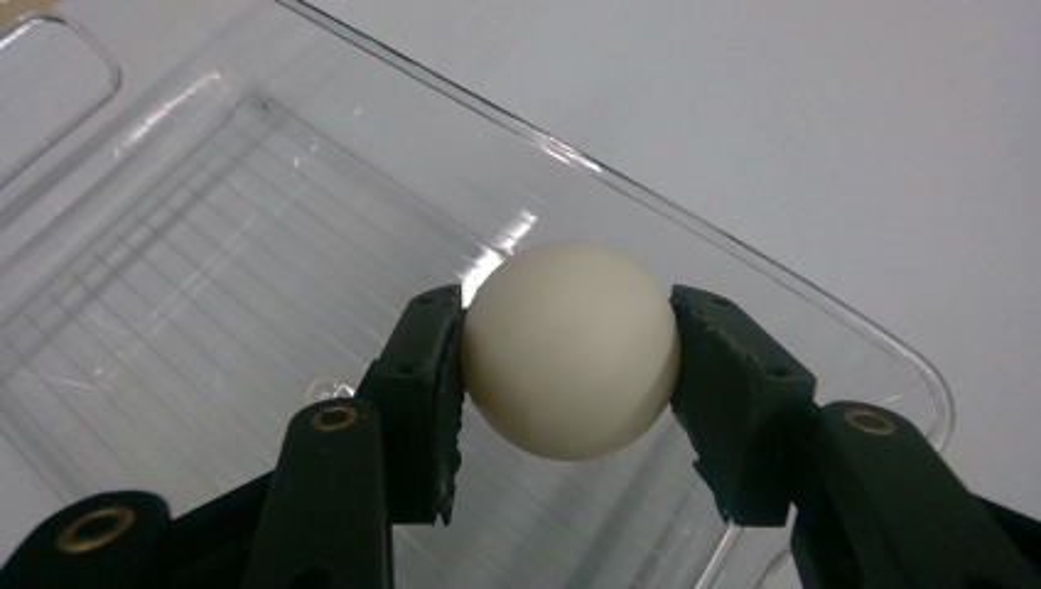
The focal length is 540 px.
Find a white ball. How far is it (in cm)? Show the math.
Pixel: (568, 330)
Edges: (462, 352), (678, 352)
Span in the image = 678 - 462 = 216 px
Real span: about 3.7 cm
Distance from the camera = focal length * real span / span in the image = 540 * 3.7 / 216 = 9.2 cm
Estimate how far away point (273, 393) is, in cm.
18.8
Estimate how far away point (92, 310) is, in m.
0.20
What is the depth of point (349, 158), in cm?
22.4
